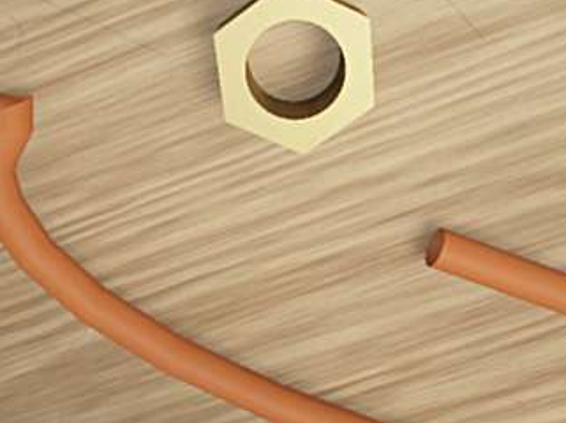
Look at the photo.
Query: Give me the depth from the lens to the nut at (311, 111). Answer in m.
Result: 0.093 meters
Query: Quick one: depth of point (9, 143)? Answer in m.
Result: 0.096 meters
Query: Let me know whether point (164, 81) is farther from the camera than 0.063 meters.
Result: yes
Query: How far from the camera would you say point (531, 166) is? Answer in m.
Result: 0.104 meters
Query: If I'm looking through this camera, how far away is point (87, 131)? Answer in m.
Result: 0.102 meters
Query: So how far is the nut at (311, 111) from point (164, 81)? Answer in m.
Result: 0.022 meters
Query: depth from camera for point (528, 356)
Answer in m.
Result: 0.117 meters
